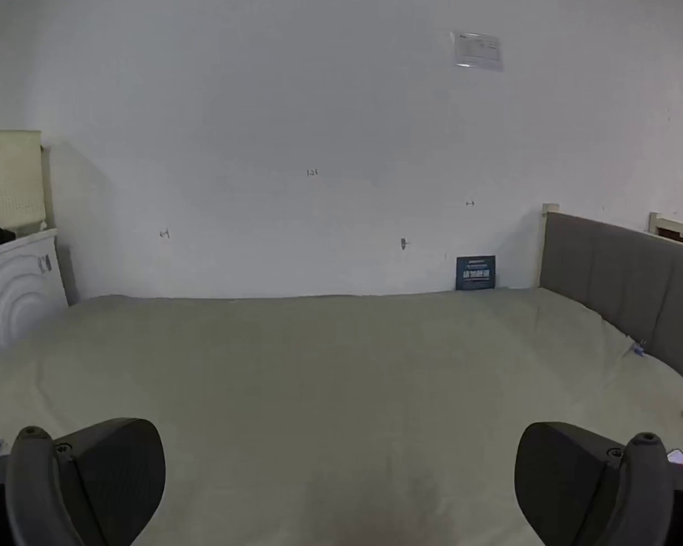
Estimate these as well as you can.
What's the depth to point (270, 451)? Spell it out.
Forty-six centimetres.
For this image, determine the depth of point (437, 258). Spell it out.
One hundred twenty-two centimetres.
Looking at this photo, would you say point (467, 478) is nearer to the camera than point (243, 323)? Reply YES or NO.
YES.
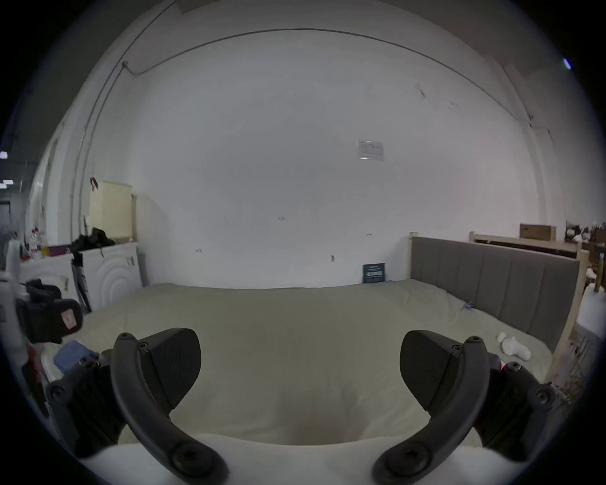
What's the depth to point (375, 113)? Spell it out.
One hundred fifteen centimetres.
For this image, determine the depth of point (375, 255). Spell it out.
One hundred twenty-four centimetres.
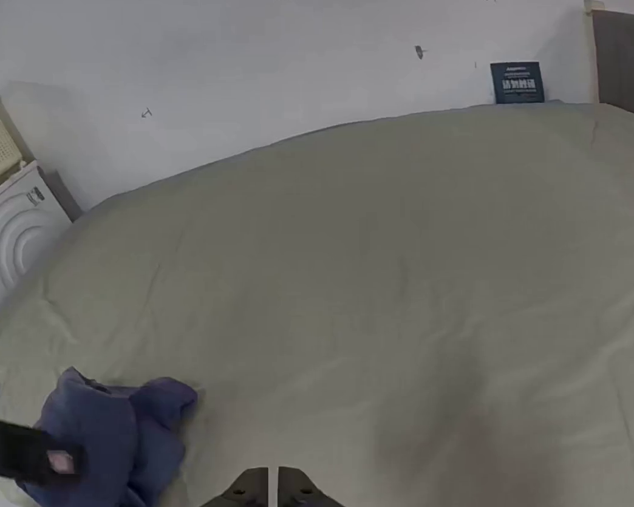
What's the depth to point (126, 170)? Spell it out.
One hundred thirty-three centimetres.
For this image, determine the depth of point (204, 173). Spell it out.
One hundred nine centimetres.
